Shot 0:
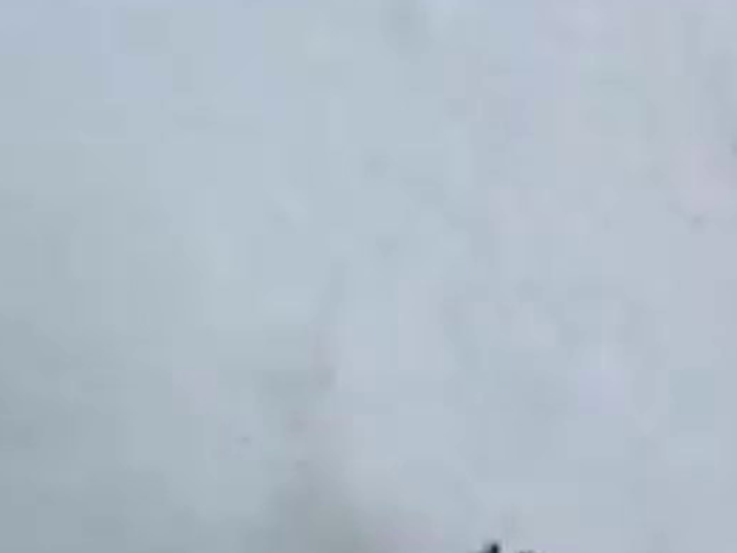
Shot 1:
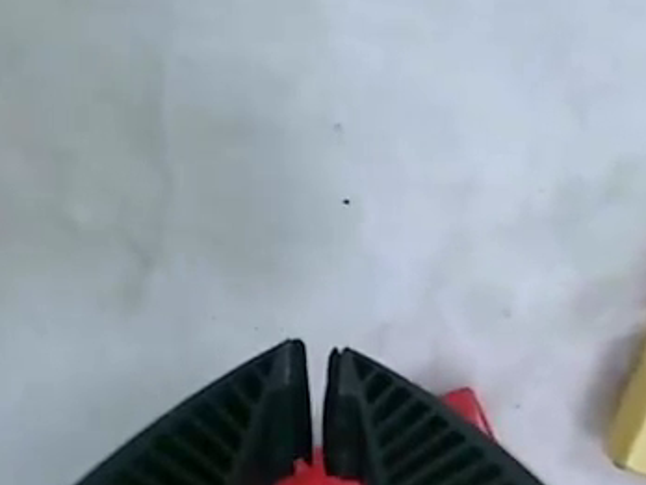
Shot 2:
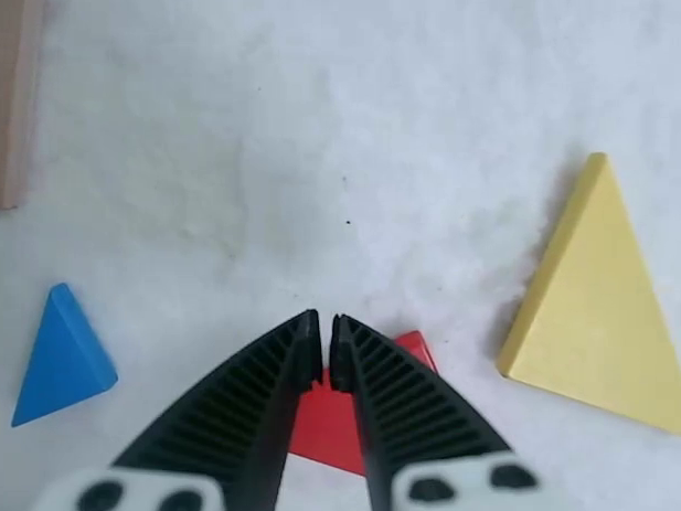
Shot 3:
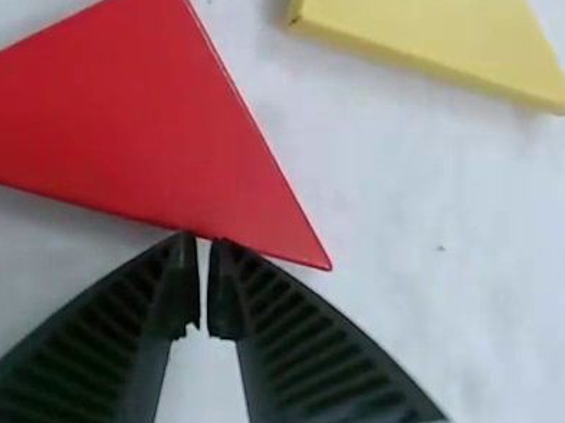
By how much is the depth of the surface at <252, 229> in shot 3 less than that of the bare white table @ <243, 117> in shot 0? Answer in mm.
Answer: 37 mm.
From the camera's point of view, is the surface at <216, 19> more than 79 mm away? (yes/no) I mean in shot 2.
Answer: Yes.
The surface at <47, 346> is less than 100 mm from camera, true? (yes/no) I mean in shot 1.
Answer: No.
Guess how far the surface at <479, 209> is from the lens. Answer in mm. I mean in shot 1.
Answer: 144 mm.
